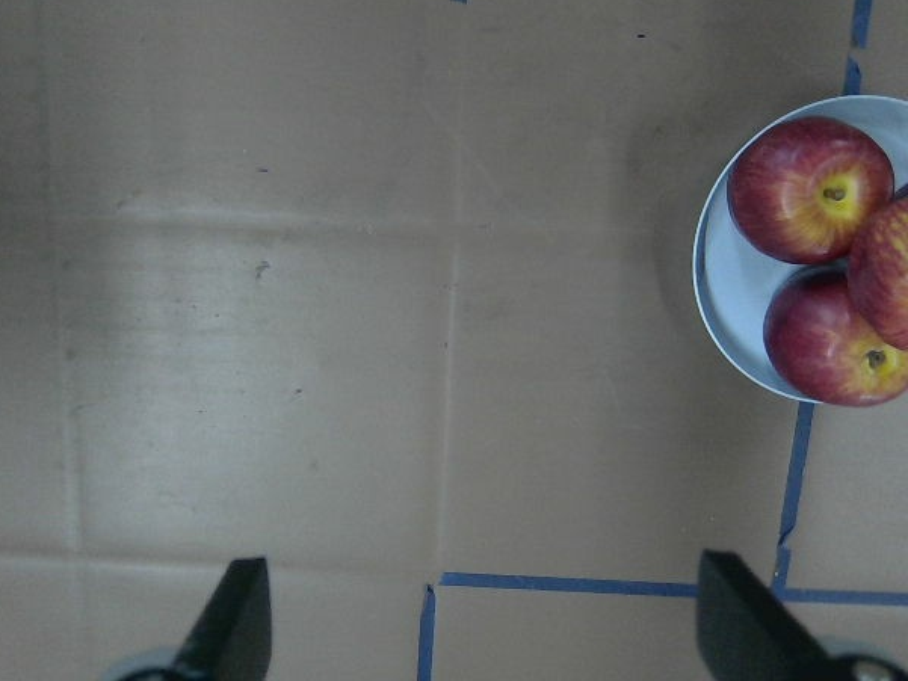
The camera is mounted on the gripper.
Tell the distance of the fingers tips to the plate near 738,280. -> 331 millimeters
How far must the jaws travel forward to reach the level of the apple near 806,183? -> 209 millimeters
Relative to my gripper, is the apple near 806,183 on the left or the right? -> right
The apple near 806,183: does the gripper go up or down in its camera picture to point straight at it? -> up
